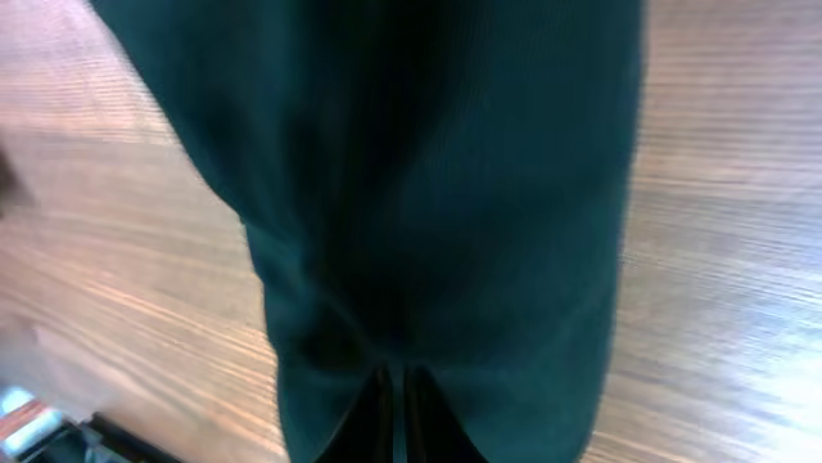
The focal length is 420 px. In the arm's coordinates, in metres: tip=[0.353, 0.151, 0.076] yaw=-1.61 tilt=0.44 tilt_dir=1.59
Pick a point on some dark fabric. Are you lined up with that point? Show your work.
Dark fabric: at (403, 129)
Going straight down, the gripper lands at: (486, 254)
Offset right in the image ≈ -0.035 m
Offset up in the image ≈ 0.041 m
Image right, in the arm's axes = (cos(yaw), sin(yaw)) = (cos(-1.61), sin(-1.61)) = (-0.039, -0.999)
Image up, in the arm's axes = (-sin(yaw), cos(yaw)) = (0.999, -0.039)
Move = offset right × image right + offset up × image up = -0.035 × (-0.039, -0.999) + 0.041 × (0.999, -0.039) = (0.042, 0.033) m
Target = tip + move = (0.353, 0.151) + (0.042, 0.033) = (0.395, 0.184) m
Length of the move = √(0.042² + 0.033²) = 0.053 m
Lined up (within 0.02 m)? 0.053 ≥ 0.02, so no
